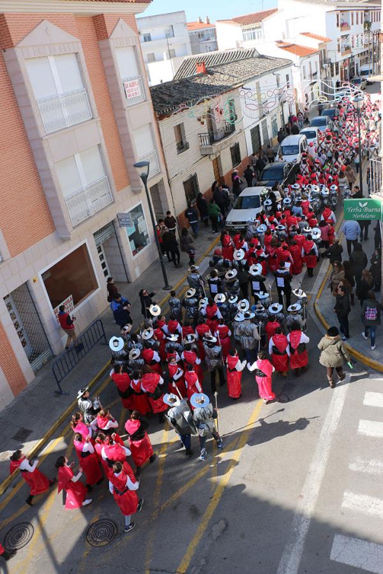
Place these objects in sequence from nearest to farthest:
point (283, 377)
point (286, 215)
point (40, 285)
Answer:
point (283, 377) → point (40, 285) → point (286, 215)

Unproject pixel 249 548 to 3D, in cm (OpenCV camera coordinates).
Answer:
(89, 402, 723)

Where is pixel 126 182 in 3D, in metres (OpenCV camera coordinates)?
(-2.37, -3.79, 17.11)

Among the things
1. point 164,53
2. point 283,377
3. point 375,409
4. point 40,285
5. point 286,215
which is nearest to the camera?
point 375,409

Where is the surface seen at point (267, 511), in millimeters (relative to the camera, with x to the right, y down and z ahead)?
(1247, 3700, 7777)

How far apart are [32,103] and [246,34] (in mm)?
56066

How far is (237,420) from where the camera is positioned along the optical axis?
33.0 ft

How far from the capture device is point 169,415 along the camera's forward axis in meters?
8.71

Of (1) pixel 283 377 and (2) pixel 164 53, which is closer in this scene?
(1) pixel 283 377

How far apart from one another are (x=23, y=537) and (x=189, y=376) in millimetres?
4221

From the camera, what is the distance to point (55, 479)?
9.54 metres

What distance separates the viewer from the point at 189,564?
721 cm

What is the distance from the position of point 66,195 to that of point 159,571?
33.8 feet

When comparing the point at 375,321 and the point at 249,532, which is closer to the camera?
the point at 249,532

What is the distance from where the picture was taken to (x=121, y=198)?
16.8m

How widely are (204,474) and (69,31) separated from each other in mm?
12755

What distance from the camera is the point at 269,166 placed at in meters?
24.5

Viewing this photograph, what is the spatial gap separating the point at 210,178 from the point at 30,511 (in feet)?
63.4

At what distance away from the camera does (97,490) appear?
356 inches

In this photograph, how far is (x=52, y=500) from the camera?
902 centimetres

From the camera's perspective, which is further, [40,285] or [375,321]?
[40,285]

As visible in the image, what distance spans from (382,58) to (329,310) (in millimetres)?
6496

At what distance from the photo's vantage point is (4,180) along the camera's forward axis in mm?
12000
